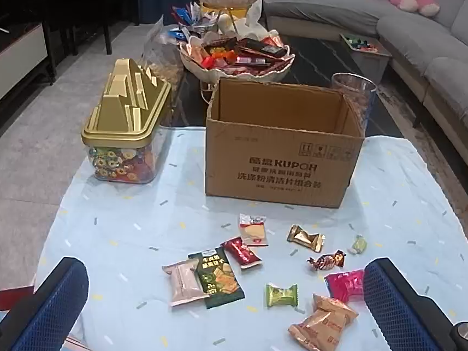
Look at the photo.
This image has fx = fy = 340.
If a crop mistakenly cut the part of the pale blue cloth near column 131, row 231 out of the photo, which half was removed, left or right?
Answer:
Left.
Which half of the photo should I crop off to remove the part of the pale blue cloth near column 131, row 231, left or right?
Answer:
Left.
